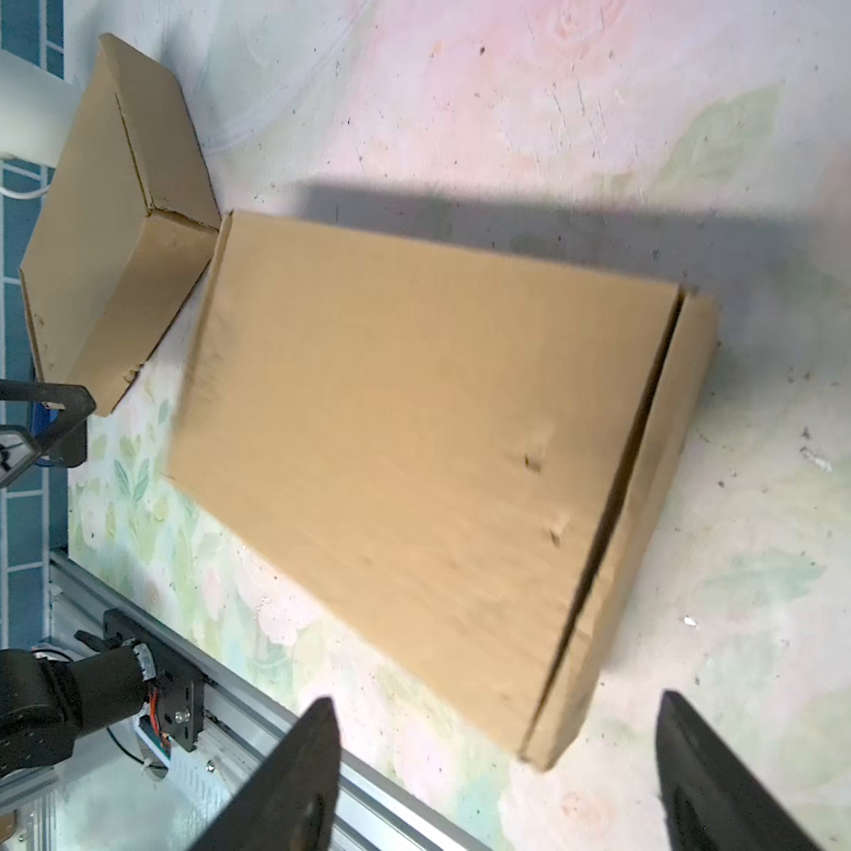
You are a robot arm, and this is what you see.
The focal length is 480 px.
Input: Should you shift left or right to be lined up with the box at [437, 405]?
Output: left
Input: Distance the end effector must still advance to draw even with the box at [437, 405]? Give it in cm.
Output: 11.9cm
